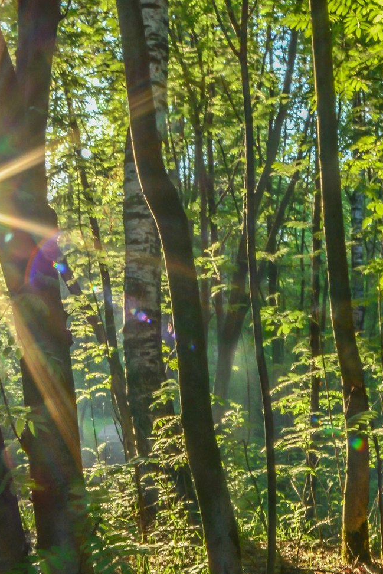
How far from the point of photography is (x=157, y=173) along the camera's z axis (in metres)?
3.30

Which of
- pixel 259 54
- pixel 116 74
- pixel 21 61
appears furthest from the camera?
pixel 259 54

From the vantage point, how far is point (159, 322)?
22.2 ft

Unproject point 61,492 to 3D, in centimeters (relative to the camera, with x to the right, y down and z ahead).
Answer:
(-58, 91, 297)

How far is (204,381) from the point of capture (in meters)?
3.25

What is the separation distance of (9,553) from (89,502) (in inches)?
15.8

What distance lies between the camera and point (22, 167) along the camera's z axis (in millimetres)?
3176

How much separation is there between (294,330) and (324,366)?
59.0 inches

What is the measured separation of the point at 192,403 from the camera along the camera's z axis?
10.5 ft

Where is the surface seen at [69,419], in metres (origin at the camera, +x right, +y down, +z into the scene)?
(-0.55, 0.61, 3.09)

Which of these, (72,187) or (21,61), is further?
(72,187)

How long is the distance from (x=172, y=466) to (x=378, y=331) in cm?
387

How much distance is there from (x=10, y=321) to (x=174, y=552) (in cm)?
268

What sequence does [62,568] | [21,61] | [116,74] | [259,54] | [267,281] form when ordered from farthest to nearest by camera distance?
[267,281] → [259,54] → [116,74] → [21,61] → [62,568]

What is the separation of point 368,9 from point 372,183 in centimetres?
128

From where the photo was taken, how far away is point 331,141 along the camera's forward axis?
553 cm

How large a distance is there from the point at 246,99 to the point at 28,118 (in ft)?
3.53

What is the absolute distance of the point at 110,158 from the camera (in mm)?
10753

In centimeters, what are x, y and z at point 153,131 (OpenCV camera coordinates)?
(-18, -73, 340)

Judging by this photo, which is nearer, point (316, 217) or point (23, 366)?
point (23, 366)

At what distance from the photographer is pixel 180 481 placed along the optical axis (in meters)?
6.10

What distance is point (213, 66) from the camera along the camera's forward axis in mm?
10287

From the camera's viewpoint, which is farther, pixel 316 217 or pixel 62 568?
pixel 316 217
